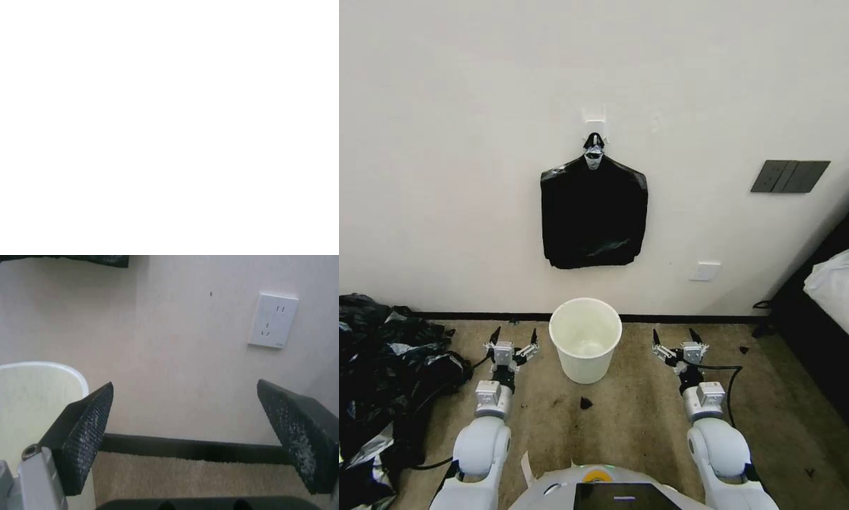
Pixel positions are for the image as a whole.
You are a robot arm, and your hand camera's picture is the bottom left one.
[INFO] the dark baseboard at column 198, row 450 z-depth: 55 cm
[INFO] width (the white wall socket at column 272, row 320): 9 cm
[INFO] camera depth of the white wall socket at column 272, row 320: 39 cm
